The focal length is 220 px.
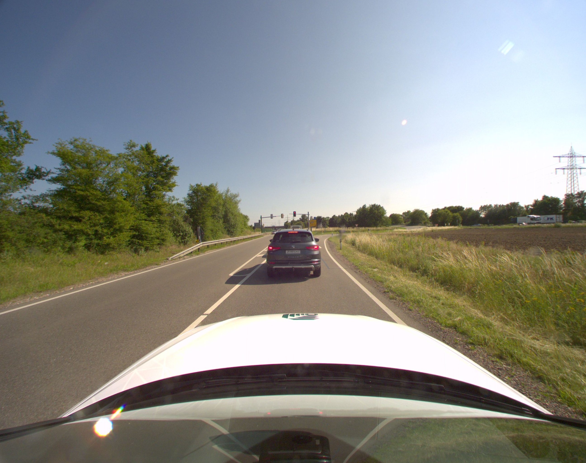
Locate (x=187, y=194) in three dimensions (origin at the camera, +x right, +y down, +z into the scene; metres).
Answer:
(-11.76, -3.74, 23.49)

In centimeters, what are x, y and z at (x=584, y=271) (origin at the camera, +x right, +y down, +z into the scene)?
(603, 86, 460)

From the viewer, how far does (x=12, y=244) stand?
802 centimetres

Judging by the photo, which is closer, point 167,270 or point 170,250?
point 167,270

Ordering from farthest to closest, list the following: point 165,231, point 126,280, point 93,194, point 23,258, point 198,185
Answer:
point 198,185, point 165,231, point 93,194, point 23,258, point 126,280

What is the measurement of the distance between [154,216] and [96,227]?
14.2ft

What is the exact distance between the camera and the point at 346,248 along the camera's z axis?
17902mm

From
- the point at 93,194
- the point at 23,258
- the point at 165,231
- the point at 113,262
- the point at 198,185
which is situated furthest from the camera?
the point at 198,185

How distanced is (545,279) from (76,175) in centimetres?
1800

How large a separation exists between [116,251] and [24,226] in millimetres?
3507

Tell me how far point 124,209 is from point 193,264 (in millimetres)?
6145

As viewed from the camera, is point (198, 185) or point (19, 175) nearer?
point (19, 175)

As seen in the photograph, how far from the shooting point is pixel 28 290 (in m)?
5.99

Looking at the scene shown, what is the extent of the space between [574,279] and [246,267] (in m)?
9.20

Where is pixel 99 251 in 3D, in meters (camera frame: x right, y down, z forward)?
(-10.14, 1.05, 11.22)

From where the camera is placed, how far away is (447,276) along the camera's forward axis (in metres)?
6.60

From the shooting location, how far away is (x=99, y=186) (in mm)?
11399

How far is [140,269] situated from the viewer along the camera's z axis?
31.9 ft

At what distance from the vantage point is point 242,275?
7.71 m

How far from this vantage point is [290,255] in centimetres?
674

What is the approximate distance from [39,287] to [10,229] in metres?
4.31

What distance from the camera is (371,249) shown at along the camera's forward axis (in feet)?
47.8
